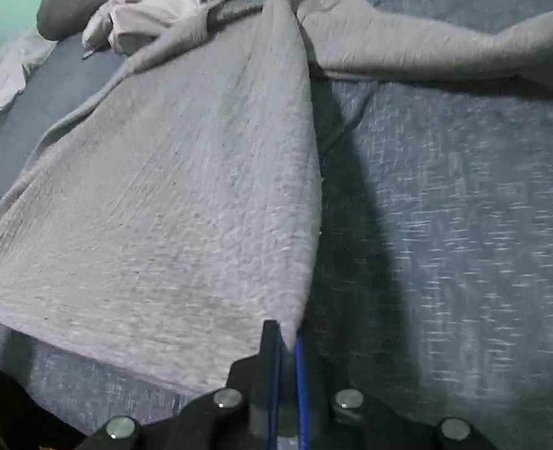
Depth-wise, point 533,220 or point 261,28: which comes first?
Point 533,220.
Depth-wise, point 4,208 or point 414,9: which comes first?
Point 414,9.
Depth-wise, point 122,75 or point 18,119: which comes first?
Point 122,75.
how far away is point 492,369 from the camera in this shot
About 17.0 centimeters.
